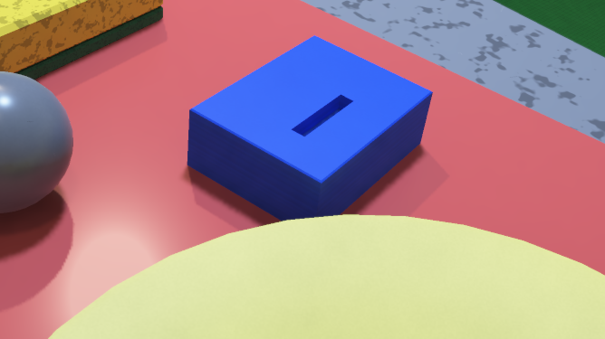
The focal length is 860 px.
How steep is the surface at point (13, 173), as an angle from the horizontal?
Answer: Roughly 77 degrees.
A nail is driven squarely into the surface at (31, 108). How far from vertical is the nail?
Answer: Roughly 36 degrees.
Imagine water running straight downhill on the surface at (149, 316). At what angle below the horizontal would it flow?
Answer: Roughly 15 degrees.
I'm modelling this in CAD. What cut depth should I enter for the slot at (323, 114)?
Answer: Roughly 0.6 centimetres.
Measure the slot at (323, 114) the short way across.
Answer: Roughly 0.6 centimetres.
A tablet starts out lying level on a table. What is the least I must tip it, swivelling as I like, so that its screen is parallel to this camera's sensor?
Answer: Roughly 51 degrees.
